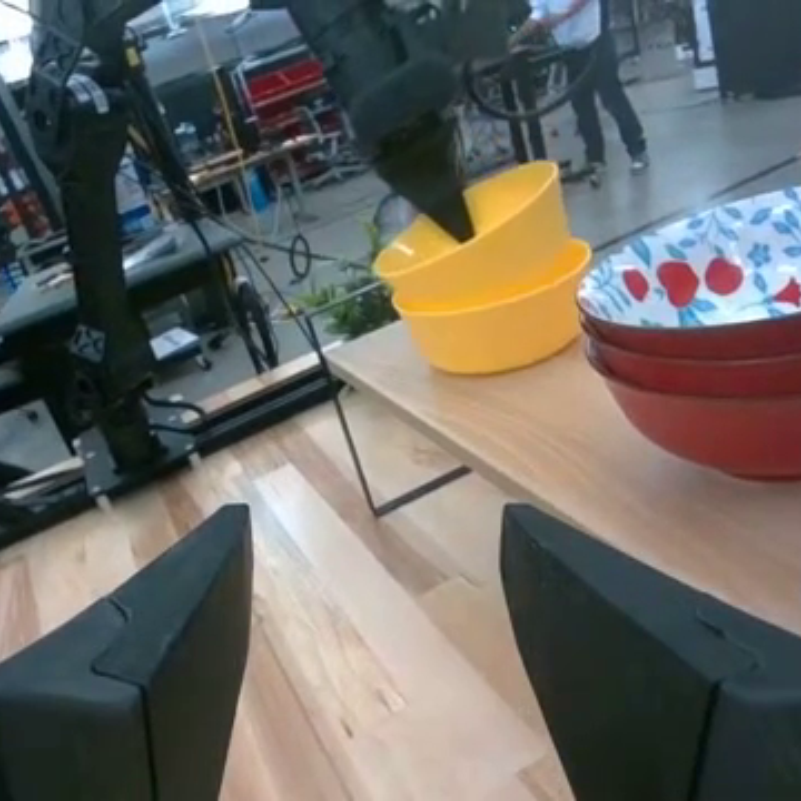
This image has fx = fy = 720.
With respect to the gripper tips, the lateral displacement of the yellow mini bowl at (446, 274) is 6.7 centimetres to the right.
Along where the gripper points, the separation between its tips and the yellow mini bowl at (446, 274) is 30.9 centimetres.
